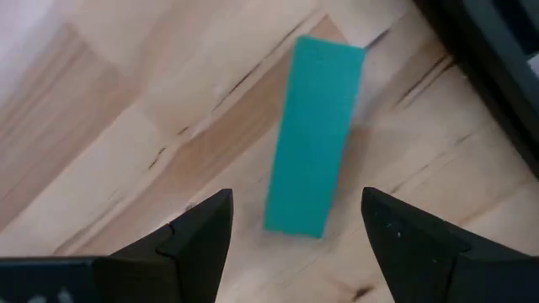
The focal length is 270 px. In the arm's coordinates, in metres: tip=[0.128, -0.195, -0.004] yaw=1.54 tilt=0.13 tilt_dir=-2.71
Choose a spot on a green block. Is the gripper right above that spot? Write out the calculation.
Green block: pixel (314, 134)
Going straight down, the gripper lands at: (300, 198)
Gap right in the picture ≈ 0.004 m
Gap up in the picture ≈ 0.026 m
Picture right, in the arm's axes = (cos(yaw), sin(yaw)) = (cos(1.54), sin(1.54)) = (0.031, 1.000)
Picture up, in the arm's axes = (-sin(yaw), cos(yaw)) = (-1.000, 0.031)
Move = gap right * picture right + gap up * picture up = 0.004 * (0.031, 1.000) + 0.026 * (-1.000, 0.031) = (-0.026, 0.005) m
Goal = tip + move = (0.128, -0.195) + (-0.026, 0.005) = (0.102, -0.190) m
Length of the move = sqrt((-0.026)^2 + 0.005^2) = 0.026 m
Lined up (within 0.02 m)? 0.026 >= 0.02, so no
